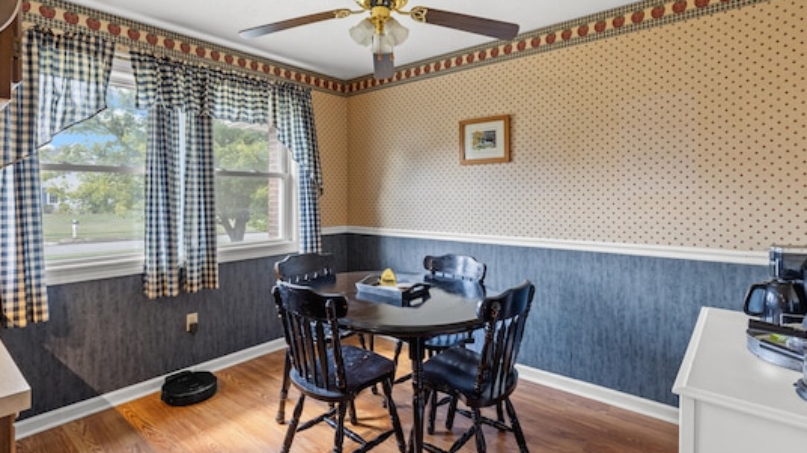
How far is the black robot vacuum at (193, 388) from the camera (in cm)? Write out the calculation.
Edges: (160, 390), (218, 385)
Physical size: about 37.2 cm
Apparent size = sqrt((218 - 160)^2 + (390 - 385)^2) = 58 px
Focal length: about 430 px
Depth = focal length * physical size / apparent size = 430 * 37.2 / 58 = 275.8 cm
